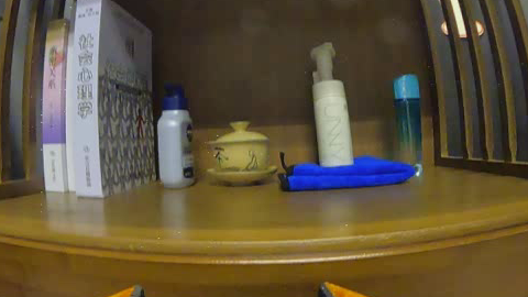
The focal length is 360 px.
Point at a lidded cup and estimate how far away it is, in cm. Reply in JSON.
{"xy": [241, 152], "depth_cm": 40.4}
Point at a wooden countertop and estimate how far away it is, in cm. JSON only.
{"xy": [284, 212], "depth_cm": 24.9}
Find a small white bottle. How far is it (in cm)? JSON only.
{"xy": [175, 138], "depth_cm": 40.9}
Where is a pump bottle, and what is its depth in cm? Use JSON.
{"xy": [330, 108], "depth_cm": 42.9}
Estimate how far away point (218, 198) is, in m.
0.325
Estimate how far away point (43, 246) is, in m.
0.190
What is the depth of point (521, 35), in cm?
23.7
